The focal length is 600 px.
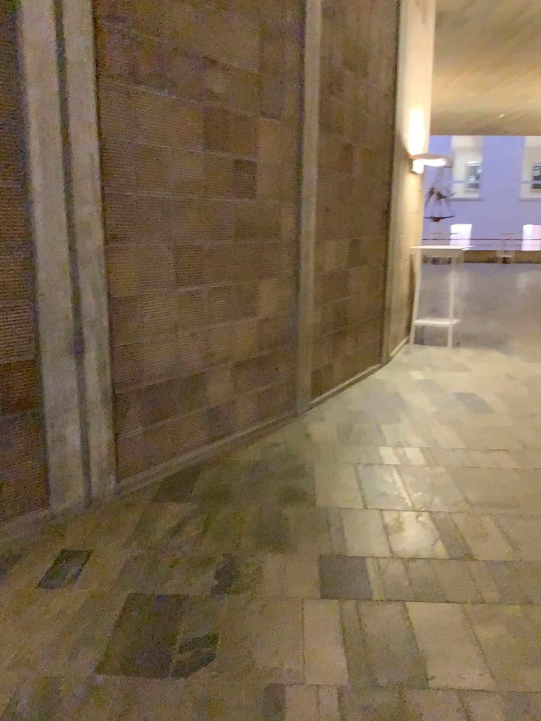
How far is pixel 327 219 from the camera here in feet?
15.3

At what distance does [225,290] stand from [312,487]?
131 cm

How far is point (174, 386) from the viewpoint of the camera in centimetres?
347

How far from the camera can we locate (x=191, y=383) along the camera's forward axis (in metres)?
3.59

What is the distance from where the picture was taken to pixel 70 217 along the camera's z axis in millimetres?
2770

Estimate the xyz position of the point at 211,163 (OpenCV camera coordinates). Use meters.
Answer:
(-0.34, -1.10, 3.47)

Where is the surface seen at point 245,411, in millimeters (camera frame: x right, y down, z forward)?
(-164, 398, 4066)

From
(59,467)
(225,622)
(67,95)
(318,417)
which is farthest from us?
(318,417)

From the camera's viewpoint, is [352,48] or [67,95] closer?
[67,95]

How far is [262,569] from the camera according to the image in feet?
8.33

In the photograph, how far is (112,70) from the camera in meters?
2.84

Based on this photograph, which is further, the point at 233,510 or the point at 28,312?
the point at 233,510

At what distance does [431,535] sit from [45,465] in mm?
1858

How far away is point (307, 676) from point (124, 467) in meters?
1.65

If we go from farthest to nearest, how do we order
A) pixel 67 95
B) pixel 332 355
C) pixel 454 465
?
pixel 332 355 > pixel 454 465 > pixel 67 95

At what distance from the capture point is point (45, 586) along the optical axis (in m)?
2.41

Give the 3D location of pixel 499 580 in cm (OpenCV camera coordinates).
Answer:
(94, 93, 245)

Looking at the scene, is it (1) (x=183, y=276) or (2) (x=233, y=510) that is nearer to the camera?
(2) (x=233, y=510)

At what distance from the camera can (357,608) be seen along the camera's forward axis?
2.28m

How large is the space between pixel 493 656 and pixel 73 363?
2.14 m

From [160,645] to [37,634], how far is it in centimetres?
45

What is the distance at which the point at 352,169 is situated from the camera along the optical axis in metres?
4.84

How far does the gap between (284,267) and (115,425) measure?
1.72 m
